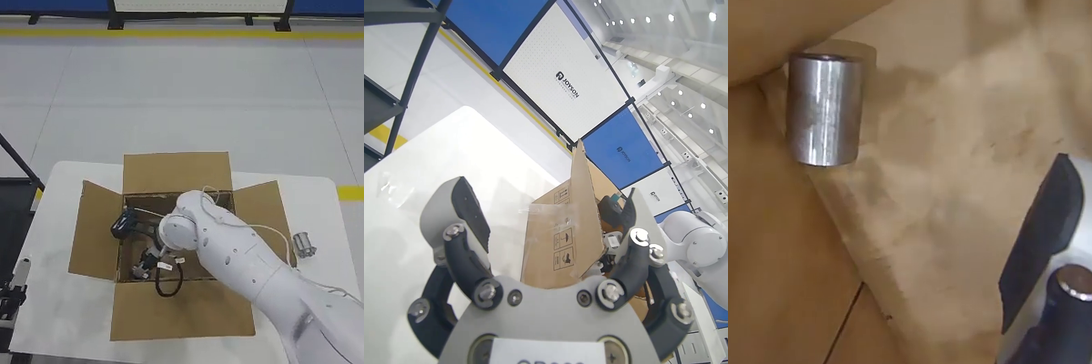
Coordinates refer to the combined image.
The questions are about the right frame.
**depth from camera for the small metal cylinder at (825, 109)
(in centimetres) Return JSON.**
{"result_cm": 19.5}

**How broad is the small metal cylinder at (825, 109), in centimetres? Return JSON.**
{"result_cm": 3.9}

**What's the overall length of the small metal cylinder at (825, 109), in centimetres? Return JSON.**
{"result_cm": 5.7}

